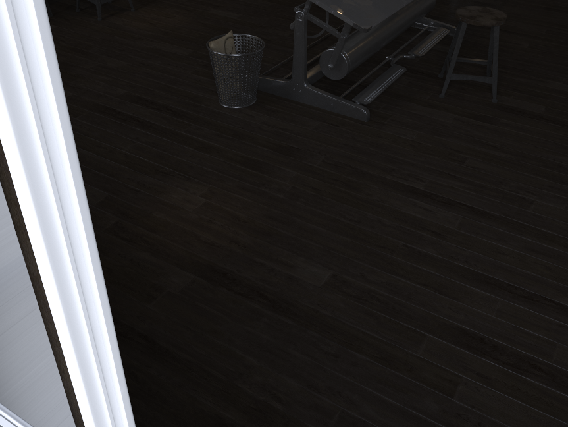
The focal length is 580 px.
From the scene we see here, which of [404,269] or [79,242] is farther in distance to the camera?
[404,269]

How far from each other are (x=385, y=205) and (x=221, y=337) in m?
1.08

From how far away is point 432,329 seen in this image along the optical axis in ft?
7.23

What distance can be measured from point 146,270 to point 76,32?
2903 millimetres

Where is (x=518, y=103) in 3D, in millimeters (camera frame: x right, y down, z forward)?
(1523, -709, 3698)

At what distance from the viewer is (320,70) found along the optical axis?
373 cm

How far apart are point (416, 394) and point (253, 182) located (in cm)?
137

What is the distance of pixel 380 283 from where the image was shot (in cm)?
239

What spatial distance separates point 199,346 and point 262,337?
0.23 meters

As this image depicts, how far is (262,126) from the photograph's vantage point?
341cm

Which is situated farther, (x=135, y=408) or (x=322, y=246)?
(x=322, y=246)

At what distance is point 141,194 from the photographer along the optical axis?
2.86m

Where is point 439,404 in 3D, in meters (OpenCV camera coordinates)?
(0.51, 0.62, 1.95)

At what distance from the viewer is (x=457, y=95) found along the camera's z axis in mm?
3789

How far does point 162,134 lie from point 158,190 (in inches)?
21.7

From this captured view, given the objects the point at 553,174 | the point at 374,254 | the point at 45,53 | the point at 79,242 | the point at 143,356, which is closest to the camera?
the point at 45,53

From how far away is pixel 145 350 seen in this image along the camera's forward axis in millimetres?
2117

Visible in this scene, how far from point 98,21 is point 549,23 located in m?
3.88

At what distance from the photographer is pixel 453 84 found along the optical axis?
3917mm

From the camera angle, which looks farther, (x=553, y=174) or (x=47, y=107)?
(x=553, y=174)

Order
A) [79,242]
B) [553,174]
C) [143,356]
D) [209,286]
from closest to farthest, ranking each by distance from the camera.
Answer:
[79,242], [143,356], [209,286], [553,174]

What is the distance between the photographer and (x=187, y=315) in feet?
7.37

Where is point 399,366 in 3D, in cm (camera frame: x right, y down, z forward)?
(40, 53, 207)
